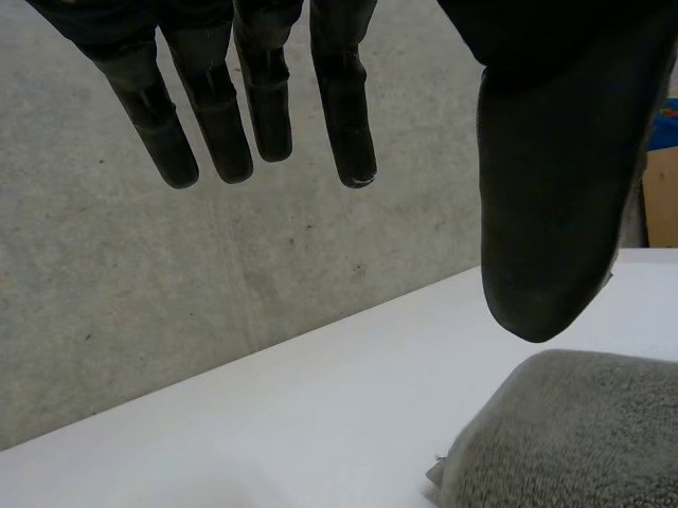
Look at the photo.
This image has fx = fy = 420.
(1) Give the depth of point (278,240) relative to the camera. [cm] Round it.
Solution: It's about 65 cm away.
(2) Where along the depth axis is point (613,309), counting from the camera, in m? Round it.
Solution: Roughly 0.58 m.
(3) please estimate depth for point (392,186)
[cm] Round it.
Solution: Roughly 76 cm.
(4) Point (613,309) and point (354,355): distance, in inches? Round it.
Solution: Estimated: 15 in.
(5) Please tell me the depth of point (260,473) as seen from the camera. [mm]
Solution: Approximately 372 mm.
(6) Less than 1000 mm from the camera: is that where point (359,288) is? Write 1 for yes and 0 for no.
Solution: 1
